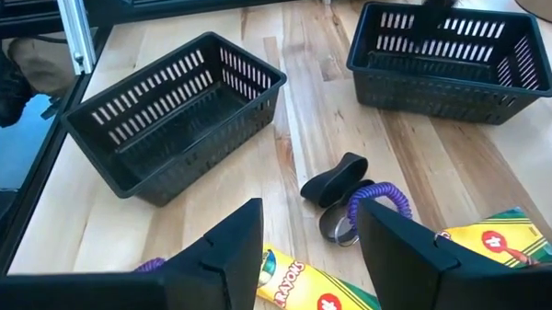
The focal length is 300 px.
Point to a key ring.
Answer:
(388, 189)

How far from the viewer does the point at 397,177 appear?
0.797 ft

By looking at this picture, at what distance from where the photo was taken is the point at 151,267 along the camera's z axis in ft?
0.684

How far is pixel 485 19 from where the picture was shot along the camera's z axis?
279 millimetres

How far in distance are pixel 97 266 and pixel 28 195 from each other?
11.1 cm

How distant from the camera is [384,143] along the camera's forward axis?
0.265 m

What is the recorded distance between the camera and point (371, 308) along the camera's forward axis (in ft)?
0.583

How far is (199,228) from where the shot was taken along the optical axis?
23.6cm

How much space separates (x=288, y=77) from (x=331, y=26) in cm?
11.2

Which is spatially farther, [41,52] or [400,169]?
[41,52]

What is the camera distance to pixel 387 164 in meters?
0.252

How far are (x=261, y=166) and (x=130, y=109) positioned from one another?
0.439 ft

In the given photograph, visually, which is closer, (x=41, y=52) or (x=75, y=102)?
(x=75, y=102)

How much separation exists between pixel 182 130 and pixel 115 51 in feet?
0.624

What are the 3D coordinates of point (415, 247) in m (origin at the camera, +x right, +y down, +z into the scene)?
(0.032, 0.021, 0.066)

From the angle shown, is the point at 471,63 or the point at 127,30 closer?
the point at 471,63

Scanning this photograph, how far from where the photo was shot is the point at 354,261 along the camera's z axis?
0.208m

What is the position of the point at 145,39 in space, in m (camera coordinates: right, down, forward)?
(-0.175, -0.156, 0.407)
